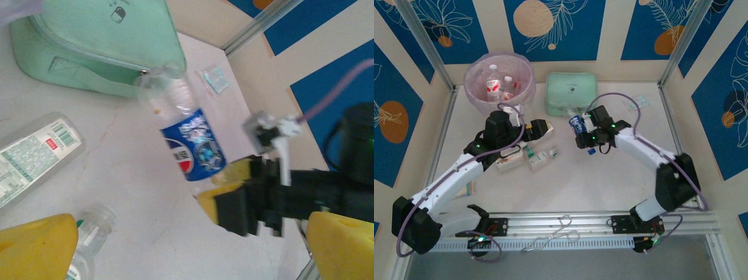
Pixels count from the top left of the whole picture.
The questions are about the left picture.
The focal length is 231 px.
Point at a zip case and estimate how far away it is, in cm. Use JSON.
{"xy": [105, 44], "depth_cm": 31.7}
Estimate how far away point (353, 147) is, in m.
0.202
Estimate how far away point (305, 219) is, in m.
0.246
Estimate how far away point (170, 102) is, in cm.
25.2
